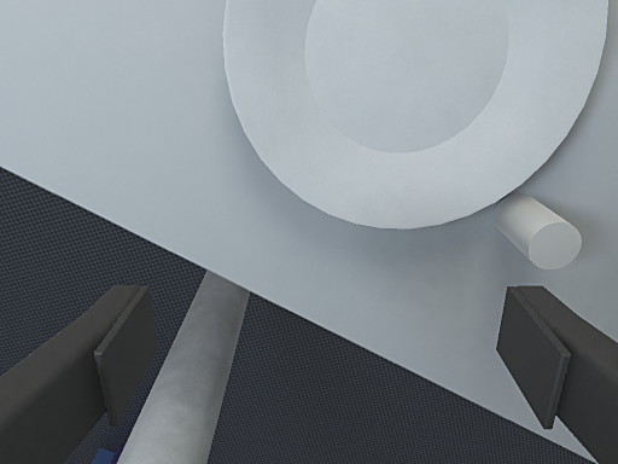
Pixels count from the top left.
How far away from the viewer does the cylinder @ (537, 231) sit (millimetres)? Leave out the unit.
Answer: 262
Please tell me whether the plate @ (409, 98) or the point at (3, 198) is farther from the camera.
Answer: point at (3, 198)
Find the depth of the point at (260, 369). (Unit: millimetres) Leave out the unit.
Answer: 1388
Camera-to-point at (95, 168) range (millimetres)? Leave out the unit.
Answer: 306
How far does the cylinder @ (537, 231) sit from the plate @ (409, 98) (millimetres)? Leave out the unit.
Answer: 109
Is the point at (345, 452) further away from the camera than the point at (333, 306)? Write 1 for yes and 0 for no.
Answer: 1
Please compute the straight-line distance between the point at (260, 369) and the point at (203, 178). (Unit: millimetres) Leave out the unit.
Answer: 1174
